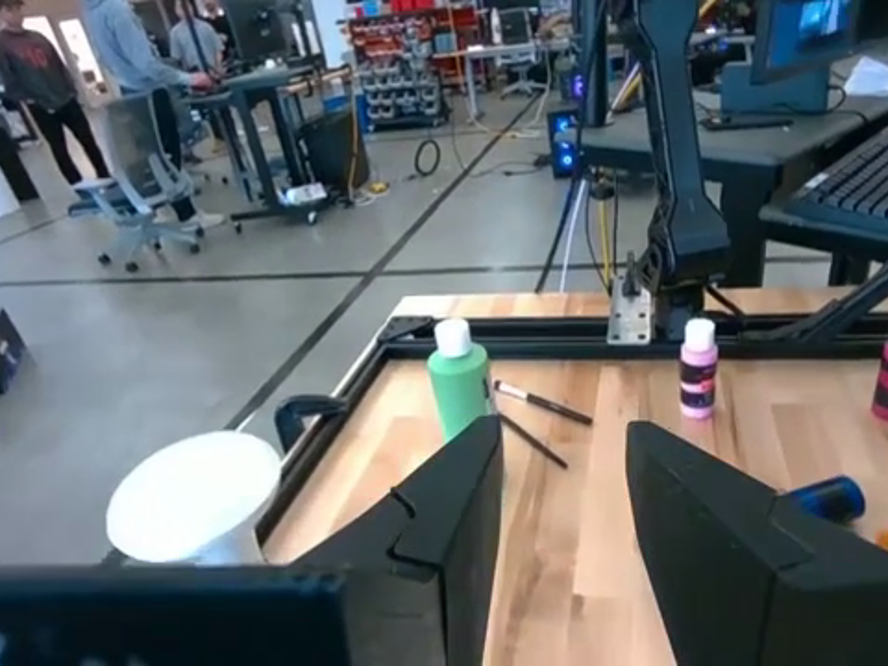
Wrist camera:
sideways offset the teal bottle at <457, 363> vs gripper
In cm, please. Roughly is fine. Use a full sentence.
The side offset from the fingertips to the teal bottle at <457, 363> works out to 5cm to the left.
Tell me how much farther the gripper must advance to line up with the teal bottle at <457, 363>. In cm, please. Roughly is fine. Use a full sentence.
Projected onto the approach axis, the distance from the fingertips to the teal bottle at <457, 363> comes to 35cm.
